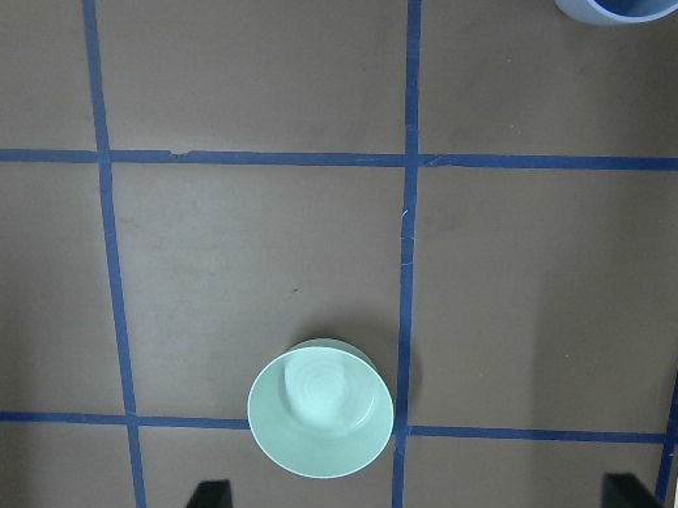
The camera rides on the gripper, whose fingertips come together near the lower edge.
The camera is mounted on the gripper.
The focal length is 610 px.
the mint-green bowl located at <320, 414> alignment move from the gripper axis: 5.7 cm left, 10.6 cm down
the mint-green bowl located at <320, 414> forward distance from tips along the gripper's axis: 36.7 cm
